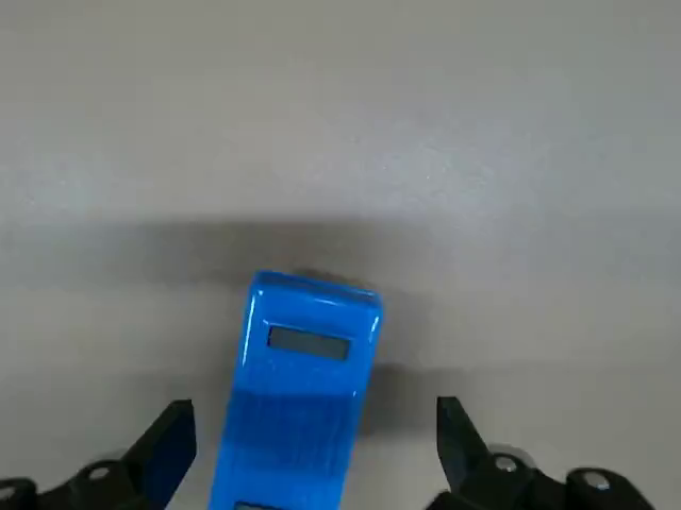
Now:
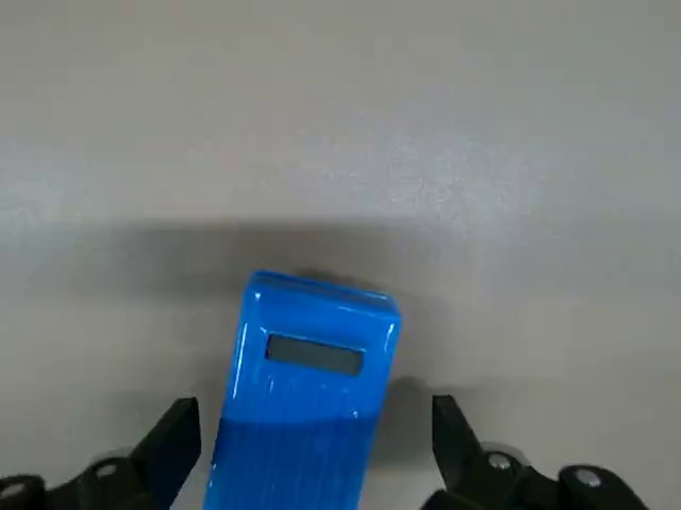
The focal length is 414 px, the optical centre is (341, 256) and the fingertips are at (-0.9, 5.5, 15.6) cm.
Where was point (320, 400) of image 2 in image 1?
[314, 381]
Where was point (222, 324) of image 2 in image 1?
[228, 316]
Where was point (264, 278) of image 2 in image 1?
[266, 278]
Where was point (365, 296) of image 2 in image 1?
[354, 293]
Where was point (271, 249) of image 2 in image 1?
[272, 250]
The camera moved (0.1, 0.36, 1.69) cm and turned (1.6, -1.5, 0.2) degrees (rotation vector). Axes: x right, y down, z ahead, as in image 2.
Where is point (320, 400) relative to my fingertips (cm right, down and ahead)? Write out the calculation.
Match in image 1: (314, 381)
Lens distortion: small
Without the rotation = (314, 381) rotated by (-1.6, 1.5, -0.2) degrees = (325, 394)
Shift in y = 394 - 400 = -6 px, too small to triangulate
Estimated depth: about 13.1 cm
Right of the camera = (x - centre x) * depth / focal length = (320 - 341) * 13.1 / 414 = -0.7 cm
Down from the camera = (y - centre y) * depth / focal length = (400 - 256) * 13.1 / 414 = 4.6 cm
From the fingertips = (right, down, depth) - fingertips = (-0.7, 4.6, 13.1) - (-0.9, 5.5, 15.6) = (0.2, -0.9, -2.5) cm
Between the fingers? maybe
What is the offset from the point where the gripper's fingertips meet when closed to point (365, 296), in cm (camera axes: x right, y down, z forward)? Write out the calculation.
Match in image 1: (354, 293)
Lens distortion: small
Without the rotation = (354, 293) rotated by (-1.6, 1.5, -0.2) degrees = (365, 305)
Shift in y = 305 - 296 = 9 px, too small to triangulate
Estimated depth: about 14.2 cm
Right of the camera = (x - centre x) * depth / focal length = (365 - 341) * 14.2 / 414 = 0.8 cm
Down from the camera = (y - centre y) * depth / focal length = (296 - 256) * 14.2 / 414 = 1.4 cm
From the fingertips = (right, down, depth) - fingertips = (0.8, 1.4, 14.2) - (-0.9, 5.5, 15.6) = (1.7, -4.1, -1.4) cm
Between the fingers? no
